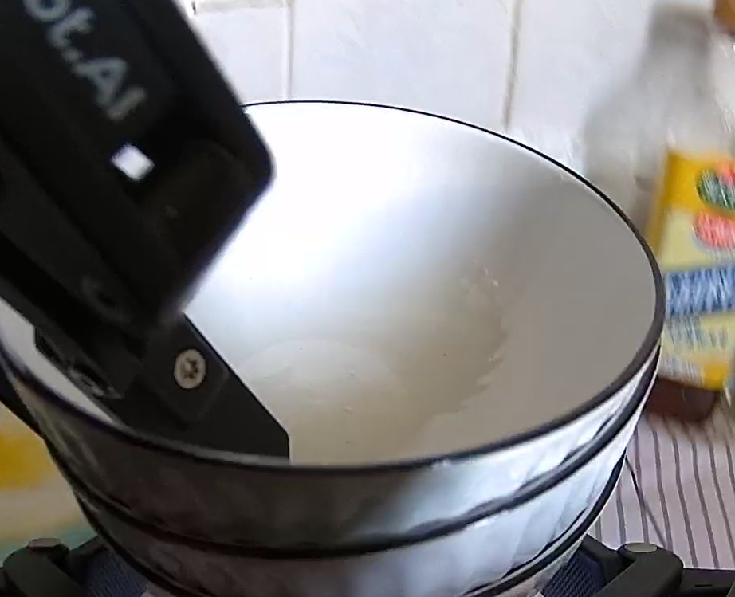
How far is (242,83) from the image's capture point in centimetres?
40.3

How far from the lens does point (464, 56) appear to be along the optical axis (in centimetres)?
35.5

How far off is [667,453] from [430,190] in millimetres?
234

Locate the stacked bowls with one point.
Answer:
(347,513)

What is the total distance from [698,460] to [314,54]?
0.346 m

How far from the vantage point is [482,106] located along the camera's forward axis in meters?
0.363

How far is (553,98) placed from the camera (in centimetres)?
34.7

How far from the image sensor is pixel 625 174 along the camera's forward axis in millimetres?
347

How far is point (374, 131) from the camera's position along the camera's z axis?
155 mm

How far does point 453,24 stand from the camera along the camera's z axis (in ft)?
1.141

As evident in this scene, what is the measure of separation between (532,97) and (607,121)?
4.9cm

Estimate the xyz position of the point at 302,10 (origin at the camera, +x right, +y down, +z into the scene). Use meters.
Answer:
(-0.041, -0.195, 0.371)

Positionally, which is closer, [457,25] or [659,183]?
[659,183]

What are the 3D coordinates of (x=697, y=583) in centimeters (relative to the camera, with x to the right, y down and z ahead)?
(5.3, 4.3, 7.6)

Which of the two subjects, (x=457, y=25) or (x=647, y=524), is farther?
(x=457, y=25)

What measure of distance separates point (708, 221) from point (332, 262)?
231 millimetres

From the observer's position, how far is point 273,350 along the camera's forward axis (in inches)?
6.11
